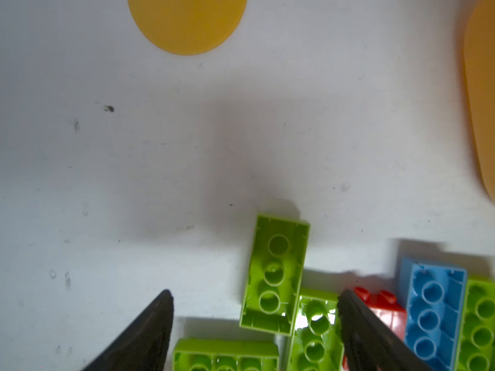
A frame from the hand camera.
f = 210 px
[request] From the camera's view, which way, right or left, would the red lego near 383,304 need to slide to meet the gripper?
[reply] left
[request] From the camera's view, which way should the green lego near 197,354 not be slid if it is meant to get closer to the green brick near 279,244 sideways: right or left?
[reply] left
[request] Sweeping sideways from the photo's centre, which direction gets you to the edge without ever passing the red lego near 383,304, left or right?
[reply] left
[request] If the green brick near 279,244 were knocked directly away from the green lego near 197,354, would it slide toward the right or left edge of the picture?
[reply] right
